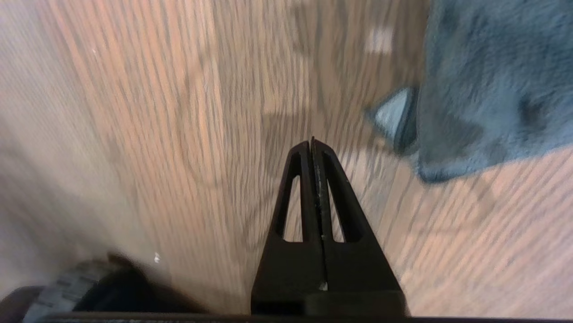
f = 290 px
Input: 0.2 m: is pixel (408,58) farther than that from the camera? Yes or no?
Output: no
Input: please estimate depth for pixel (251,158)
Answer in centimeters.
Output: about 22.3 cm
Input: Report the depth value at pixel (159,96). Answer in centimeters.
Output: about 21.2 cm
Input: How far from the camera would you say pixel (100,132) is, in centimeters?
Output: about 25.2 cm
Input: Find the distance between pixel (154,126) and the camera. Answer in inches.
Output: about 9.1 in
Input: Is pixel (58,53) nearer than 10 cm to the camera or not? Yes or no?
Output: no
